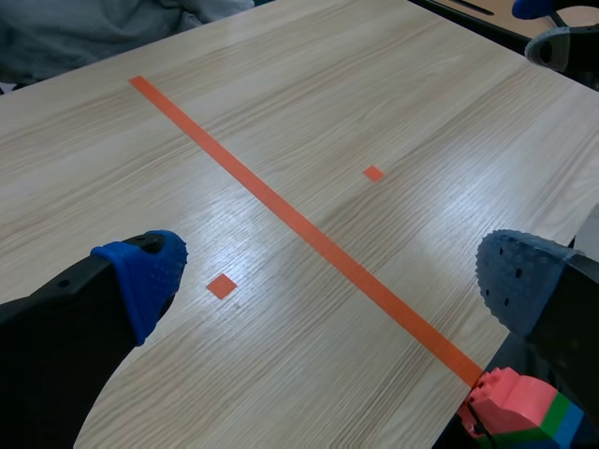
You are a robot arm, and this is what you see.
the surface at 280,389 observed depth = 29cm
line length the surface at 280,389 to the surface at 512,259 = 24cm
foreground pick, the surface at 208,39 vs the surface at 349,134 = the surface at 349,134
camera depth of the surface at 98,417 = 27cm
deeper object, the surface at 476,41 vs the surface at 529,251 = the surface at 476,41
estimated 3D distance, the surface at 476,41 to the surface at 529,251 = 69cm
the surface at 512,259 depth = 9cm
